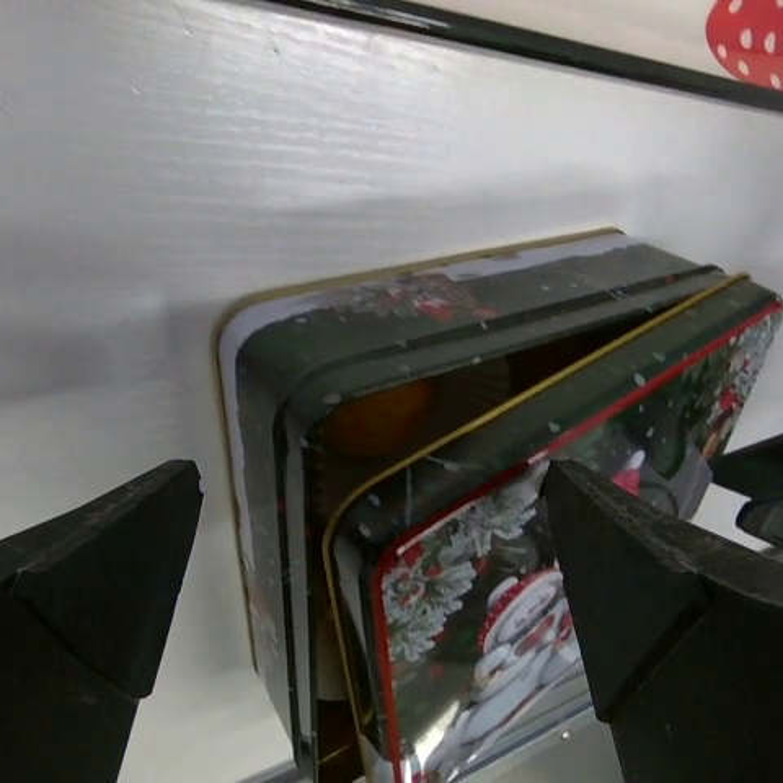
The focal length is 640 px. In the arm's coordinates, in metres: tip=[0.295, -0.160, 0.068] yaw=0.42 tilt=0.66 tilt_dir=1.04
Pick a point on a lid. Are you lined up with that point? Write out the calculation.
Lid: at (522, 571)
Going straight down, the gripper lands at: (371, 469)
Error right in the picture: about 0.041 m
Error up in the picture: about -0.043 m
Picture right, in the arm's axes = (cos(yaw), sin(yaw)) = (cos(0.42), sin(0.42)) = (0.913, 0.408)
Picture up, in the arm's axes = (-sin(yaw), cos(yaw)) = (-0.408, 0.913)
Move = error right * picture right + error up * picture up = 0.041 * (0.913, 0.408) + (-0.043) * (-0.408, 0.913) = (0.055, -0.023) m
New position = tip + move = (0.295, -0.160) + (0.055, -0.023) = (0.350, -0.183) m
Distance to move = sqrt(0.055^2 + (-0.023)^2) = 0.060 m
Lined up (within 0.02 m)? 0.060 >= 0.02, so no
